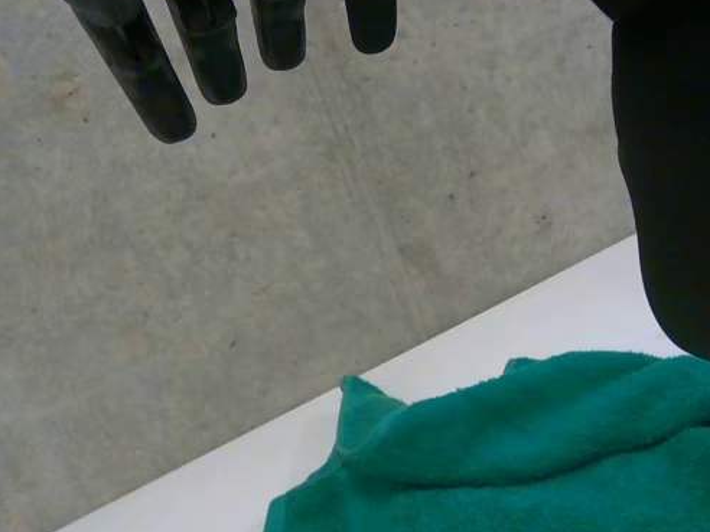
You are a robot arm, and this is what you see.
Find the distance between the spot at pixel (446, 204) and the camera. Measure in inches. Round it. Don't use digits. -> Twenty-seven inches
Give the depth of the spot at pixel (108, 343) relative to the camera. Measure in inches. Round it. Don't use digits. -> Twenty-four inches
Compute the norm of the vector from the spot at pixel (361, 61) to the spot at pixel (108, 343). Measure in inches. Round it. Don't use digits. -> Sixteen inches
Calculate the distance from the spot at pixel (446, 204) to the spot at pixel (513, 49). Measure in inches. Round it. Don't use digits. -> Eight inches
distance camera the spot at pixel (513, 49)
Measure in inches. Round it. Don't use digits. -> Twenty-seven inches
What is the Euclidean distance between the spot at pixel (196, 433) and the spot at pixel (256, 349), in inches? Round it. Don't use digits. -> Four inches
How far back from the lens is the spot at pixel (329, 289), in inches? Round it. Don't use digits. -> Twenty-six inches
